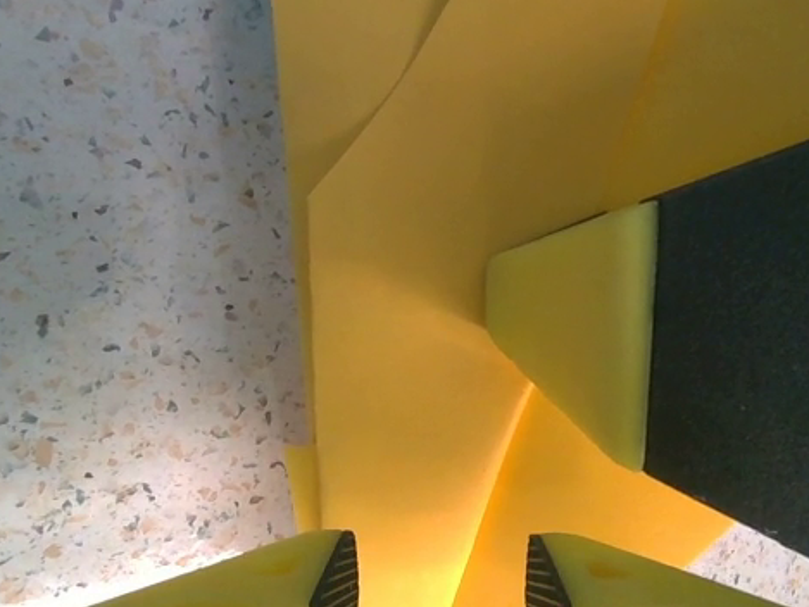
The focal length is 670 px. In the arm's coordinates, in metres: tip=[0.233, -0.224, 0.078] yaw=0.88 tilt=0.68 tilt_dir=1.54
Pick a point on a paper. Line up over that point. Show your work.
Paper: pixel (426, 413)
Going straight down, the gripper lands at: (284, 450)
Error right in the image ≈ 0.028 m
Error up in the image ≈ 0.009 m
Image right, in the arm's axes = (cos(yaw), sin(yaw)) = (cos(0.88), sin(0.88)) = (0.637, 0.771)
Image up, in the arm's axes = (-sin(yaw), cos(yaw)) = (-0.771, 0.637)
Move = error right × image right + error up × image up = 0.028 × (0.637, 0.771) + 0.009 × (-0.771, 0.637) = (0.011, 0.027) m
New position = tip + move = (0.233, -0.224) + (0.011, 0.027) = (0.244, -0.197) m
Length of the move = √(0.011² + 0.027²) = 0.029 m
Lined up already (within 0.02 m)? 0.029 ≥ 0.02, so no
